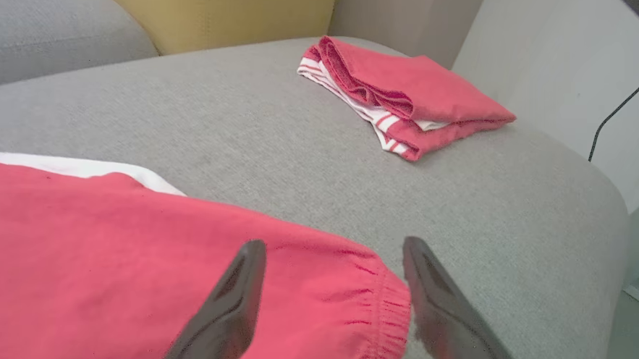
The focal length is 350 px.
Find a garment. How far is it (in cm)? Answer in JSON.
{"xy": [423, 108], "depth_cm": 31.8}
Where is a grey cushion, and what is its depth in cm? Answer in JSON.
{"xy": [211, 115], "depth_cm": 28.2}
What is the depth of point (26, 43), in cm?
39.3
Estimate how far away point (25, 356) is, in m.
0.11
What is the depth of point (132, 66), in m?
0.33
